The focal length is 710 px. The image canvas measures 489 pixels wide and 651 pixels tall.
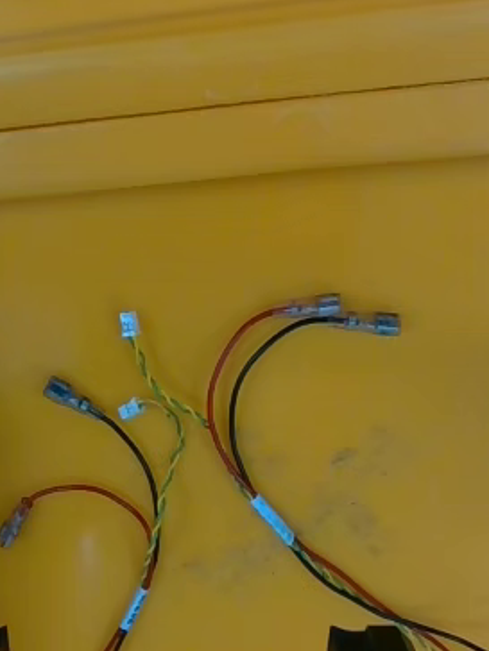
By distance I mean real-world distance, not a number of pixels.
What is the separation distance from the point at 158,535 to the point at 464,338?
0.132 m

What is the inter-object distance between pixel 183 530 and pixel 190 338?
0.080 m

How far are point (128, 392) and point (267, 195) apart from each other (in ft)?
0.276

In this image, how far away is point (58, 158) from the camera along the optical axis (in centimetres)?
15.0

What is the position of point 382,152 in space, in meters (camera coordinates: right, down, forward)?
(0.028, -0.036, 0.149)

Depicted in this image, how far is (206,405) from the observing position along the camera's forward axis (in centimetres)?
24.2

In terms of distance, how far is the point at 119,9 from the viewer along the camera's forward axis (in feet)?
0.643

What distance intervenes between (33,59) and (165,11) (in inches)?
2.55

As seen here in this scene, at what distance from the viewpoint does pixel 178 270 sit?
22.8cm

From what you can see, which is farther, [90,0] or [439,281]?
[439,281]

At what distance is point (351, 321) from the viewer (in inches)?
9.14

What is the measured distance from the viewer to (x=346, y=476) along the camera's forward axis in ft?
0.847

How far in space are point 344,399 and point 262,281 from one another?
5.1cm

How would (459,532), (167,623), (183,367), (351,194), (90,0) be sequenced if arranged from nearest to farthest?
1. (90,0)
2. (351,194)
3. (183,367)
4. (459,532)
5. (167,623)

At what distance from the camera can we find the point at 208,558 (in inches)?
10.80

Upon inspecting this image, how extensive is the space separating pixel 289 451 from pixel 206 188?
3.87 inches

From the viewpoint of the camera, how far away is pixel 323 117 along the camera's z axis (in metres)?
0.146

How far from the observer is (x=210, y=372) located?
0.796 feet

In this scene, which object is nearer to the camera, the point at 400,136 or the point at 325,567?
the point at 400,136

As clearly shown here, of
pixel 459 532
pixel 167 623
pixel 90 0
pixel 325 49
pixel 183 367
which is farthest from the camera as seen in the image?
pixel 167 623

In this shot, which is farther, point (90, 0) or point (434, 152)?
point (90, 0)

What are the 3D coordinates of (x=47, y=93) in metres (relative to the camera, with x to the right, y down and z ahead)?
(-0.042, -0.049, 0.145)

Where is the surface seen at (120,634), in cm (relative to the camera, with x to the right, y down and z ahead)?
(-5.0, 12.6, 28.7)
